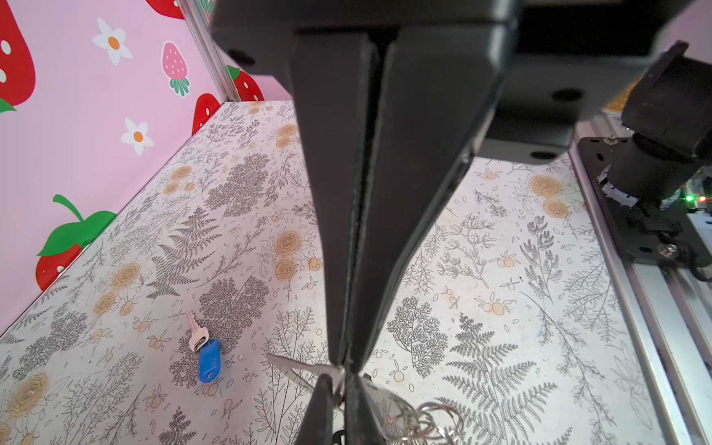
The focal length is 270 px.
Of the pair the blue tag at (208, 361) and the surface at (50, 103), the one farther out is the surface at (50, 103).
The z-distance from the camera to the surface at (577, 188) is 0.380 meters.
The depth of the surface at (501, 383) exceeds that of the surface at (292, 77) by 0.186 meters.
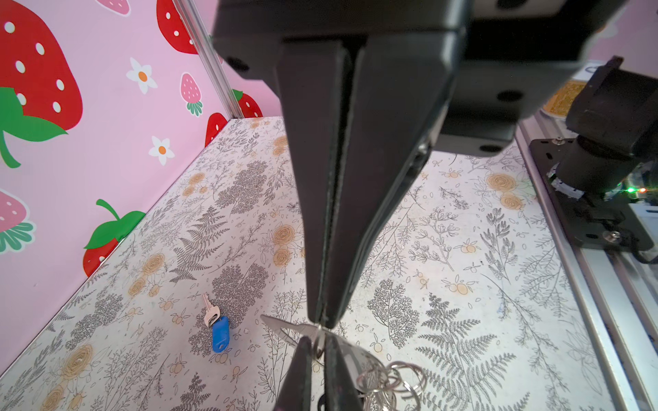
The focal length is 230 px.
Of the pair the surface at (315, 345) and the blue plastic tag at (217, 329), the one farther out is the blue plastic tag at (217, 329).
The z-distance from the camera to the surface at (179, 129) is 0.602 meters.
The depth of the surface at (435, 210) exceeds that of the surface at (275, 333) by 0.066 meters.
